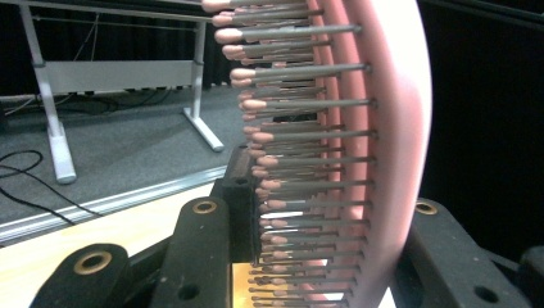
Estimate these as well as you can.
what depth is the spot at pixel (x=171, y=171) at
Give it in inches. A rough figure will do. Looks like 55in.
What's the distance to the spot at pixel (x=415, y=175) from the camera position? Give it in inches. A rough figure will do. The spot at pixel (x=415, y=175) sits about 2in away.
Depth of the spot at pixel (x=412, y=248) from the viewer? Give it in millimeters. The depth is 65mm.
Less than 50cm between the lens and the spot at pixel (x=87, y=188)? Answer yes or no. No.
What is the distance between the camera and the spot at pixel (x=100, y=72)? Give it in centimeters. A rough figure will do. The camera is 140cm from the spot at pixel (x=100, y=72).
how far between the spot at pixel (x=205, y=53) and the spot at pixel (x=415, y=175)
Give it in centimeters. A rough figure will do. 221cm or so.
